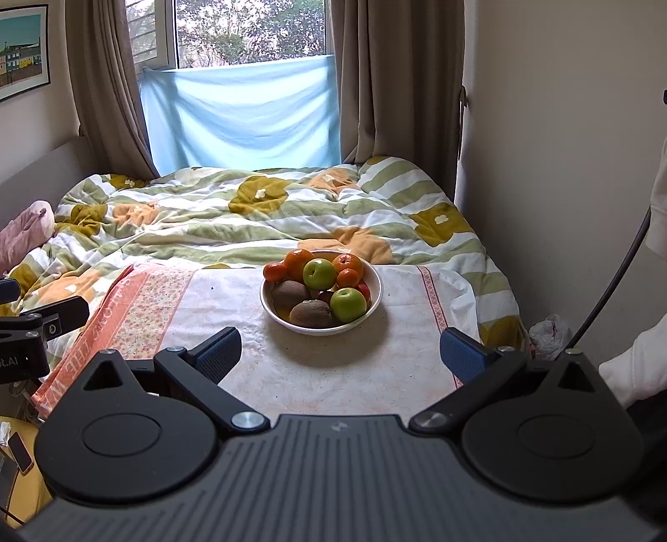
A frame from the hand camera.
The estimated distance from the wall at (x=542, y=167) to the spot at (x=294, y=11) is 141.2 centimetres.
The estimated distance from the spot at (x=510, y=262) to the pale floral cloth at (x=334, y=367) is 95.7 centimetres.
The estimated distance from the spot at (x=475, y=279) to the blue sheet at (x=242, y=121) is 145.4 centimetres.
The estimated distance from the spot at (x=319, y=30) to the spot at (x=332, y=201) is 101.9 centimetres.
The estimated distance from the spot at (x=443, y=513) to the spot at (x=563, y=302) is 100.1 centimetres.
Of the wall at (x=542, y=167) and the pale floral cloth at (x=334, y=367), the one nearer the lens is the pale floral cloth.
